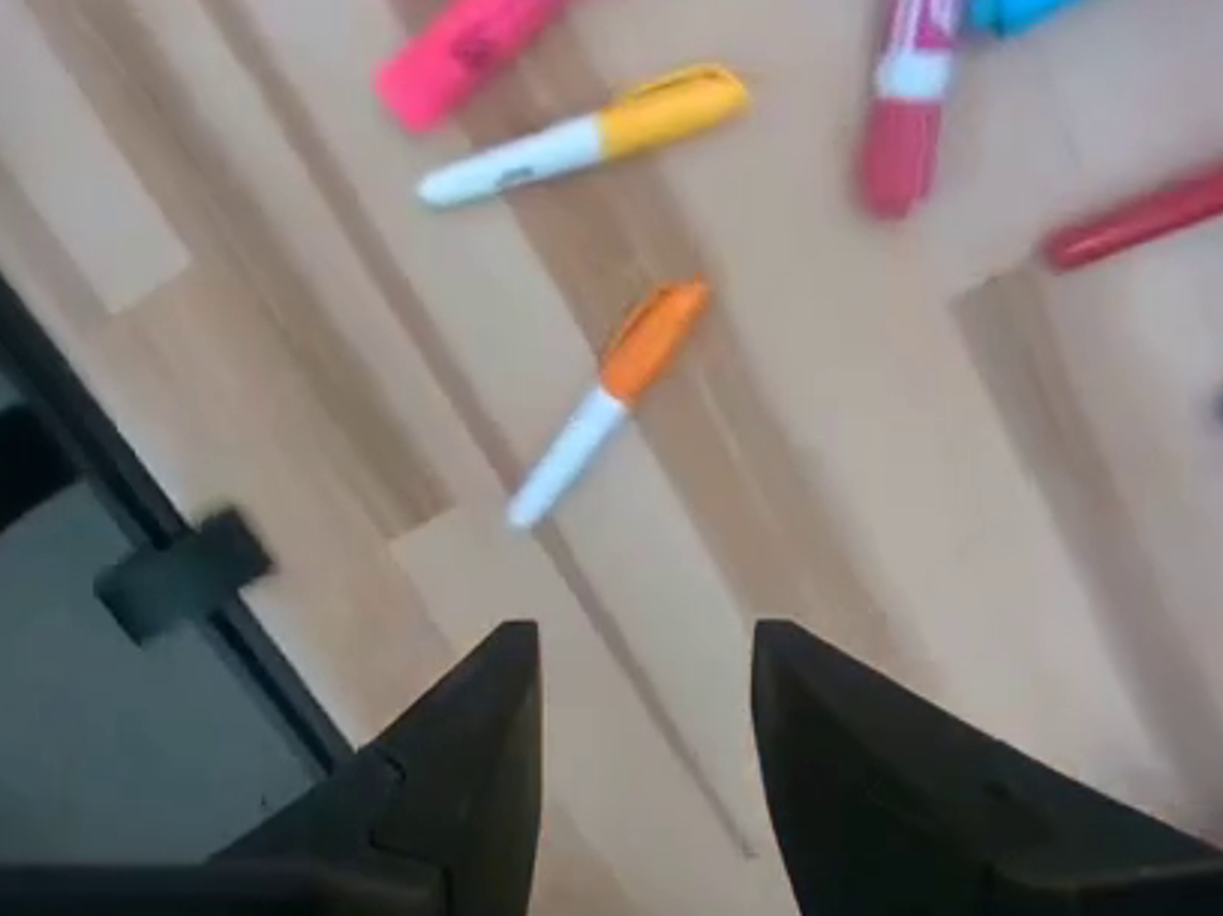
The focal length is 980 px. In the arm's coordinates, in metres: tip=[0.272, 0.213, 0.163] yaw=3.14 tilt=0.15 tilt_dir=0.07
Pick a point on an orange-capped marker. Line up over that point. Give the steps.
Orange-capped marker: pixel (641, 355)
Where the gripper would land: (687, 337)
Offset right in the picture ≈ -0.012 m
Offset up in the picture ≈ -0.005 m
Picture right, in the arm's axes = (cos(yaw), sin(yaw)) = (cos(3.14), sin(3.14)) = (-1.000, 0.002)
Picture up, in the arm's axes = (-sin(yaw), cos(yaw)) = (-0.002, -1.000)
Move = offset right × picture right + offset up × picture up = -0.012 × (-1.000, 0.002) + (-0.005) × (-0.002, -1.000) = (0.012, 0.005) m
Target = tip + move = (0.272, 0.213) + (0.012, 0.005) = (0.284, 0.218) m
Distance to move = √(0.012² + 0.005²) = 0.013 m
Already lined up (within 0.02 m)? 0.013 < 0.02, so yes
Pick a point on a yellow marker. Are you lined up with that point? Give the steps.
Yellow marker: pixel (692, 100)
Where the gripper would land: (687, 337)
Offset right in the picture ≈ -0.002 m
Offset up in the picture ≈ 0.059 m
Picture right, in the arm's axes = (cos(yaw), sin(yaw)) = (cos(3.14), sin(3.14)) = (-1.000, 0.002)
Picture up, in the arm's axes = (-sin(yaw), cos(yaw)) = (-0.002, -1.000)
Move = offset right × picture right + offset up × picture up = -0.002 × (-1.000, 0.002) + 0.059 × (-0.002, -1.000) = (0.002, -0.059) m
Target = tip + move = (0.272, 0.213) + (0.002, -0.059) = (0.274, 0.154) m
Distance to move = √(0.002² + (-0.059)²) = 0.059 m
Lined up (within 0.02 m)? 0.059 ≥ 0.02, so no
